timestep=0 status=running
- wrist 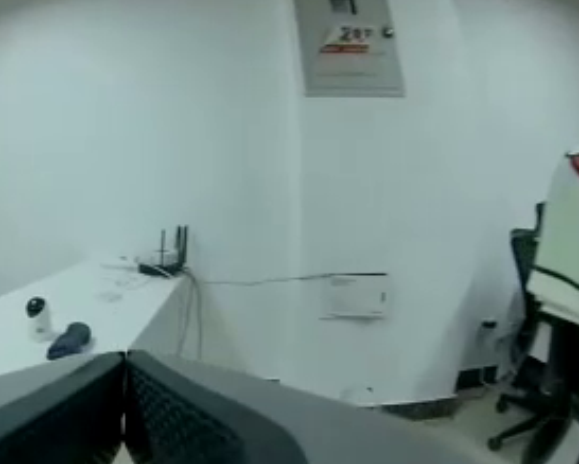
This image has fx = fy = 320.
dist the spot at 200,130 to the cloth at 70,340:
1.17 m.
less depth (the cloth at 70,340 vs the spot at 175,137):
The cloth at 70,340.
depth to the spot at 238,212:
1.56 m.
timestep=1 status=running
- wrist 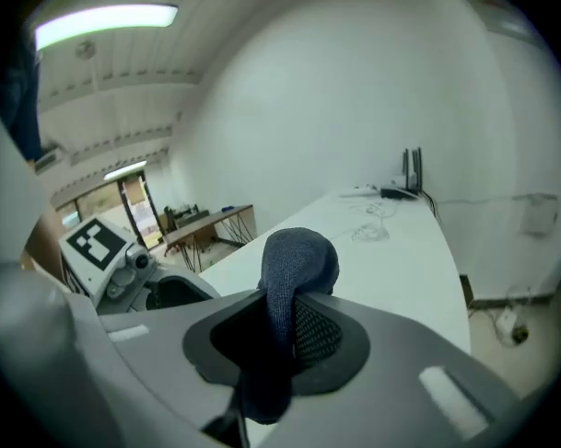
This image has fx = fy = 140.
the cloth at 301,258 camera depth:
0.10 m.
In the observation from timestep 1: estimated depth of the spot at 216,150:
1.48 m.
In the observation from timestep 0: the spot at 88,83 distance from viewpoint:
1.31 m.
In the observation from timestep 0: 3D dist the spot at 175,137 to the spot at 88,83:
0.57 m.
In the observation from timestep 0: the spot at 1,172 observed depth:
1.26 m.
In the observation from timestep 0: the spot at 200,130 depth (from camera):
1.47 m.
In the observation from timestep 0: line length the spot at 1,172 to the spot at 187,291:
1.28 m.
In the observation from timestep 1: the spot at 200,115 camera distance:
1.41 m.
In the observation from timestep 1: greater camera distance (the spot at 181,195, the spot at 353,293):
The spot at 181,195.
